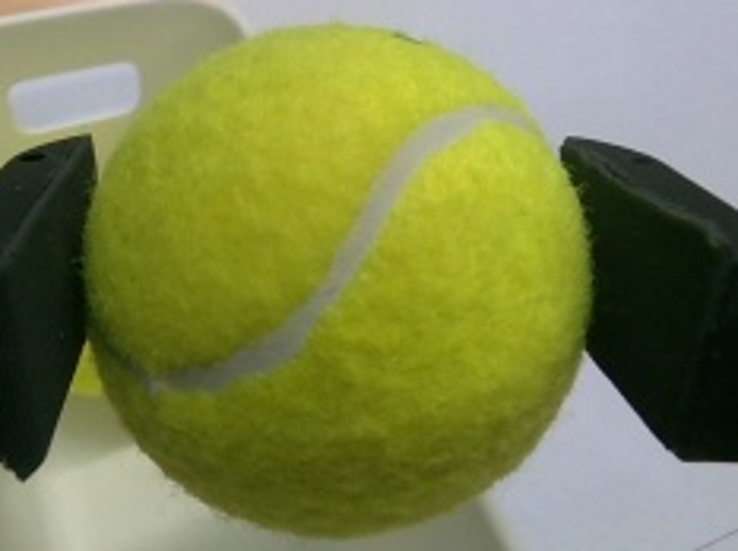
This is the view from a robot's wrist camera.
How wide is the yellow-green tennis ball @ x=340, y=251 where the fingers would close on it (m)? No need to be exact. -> 0.07 m
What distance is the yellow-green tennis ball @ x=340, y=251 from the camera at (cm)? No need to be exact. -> 7 cm
